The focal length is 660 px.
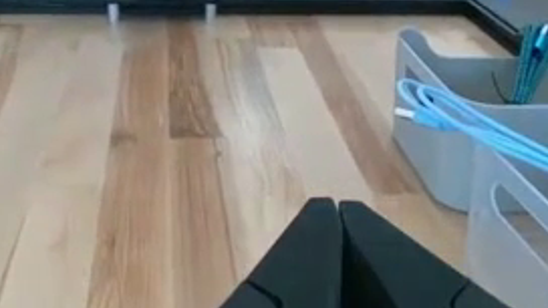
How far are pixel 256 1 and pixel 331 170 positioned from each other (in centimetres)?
34.3

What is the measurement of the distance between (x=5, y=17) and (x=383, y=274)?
0.69 metres

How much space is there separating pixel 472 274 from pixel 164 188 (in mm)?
195

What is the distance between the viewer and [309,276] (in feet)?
0.26

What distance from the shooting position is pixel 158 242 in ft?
1.24

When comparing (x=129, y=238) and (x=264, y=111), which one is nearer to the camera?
(x=129, y=238)

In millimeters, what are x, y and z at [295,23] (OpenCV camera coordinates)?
(24, -145, 722)

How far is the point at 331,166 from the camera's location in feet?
1.51

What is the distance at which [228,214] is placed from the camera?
15.95 inches

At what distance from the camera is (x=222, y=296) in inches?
13.49

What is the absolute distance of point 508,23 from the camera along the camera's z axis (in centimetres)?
71.0

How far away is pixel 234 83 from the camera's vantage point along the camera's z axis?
57.3cm

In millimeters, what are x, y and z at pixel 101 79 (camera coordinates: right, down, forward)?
(-148, -65, 568)

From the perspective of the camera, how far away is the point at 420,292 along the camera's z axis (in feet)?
0.24

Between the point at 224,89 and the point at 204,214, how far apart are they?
7.10 inches

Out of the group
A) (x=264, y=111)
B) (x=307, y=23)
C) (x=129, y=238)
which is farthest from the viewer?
(x=307, y=23)

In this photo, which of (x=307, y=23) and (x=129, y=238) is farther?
(x=307, y=23)

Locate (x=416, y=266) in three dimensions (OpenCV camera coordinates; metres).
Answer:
(0.017, 0.014, 0.081)

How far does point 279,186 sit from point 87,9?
391 millimetres

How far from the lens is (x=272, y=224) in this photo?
1.309ft

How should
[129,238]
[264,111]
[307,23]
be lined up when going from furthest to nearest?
1. [307,23]
2. [264,111]
3. [129,238]

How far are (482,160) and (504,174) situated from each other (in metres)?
0.02
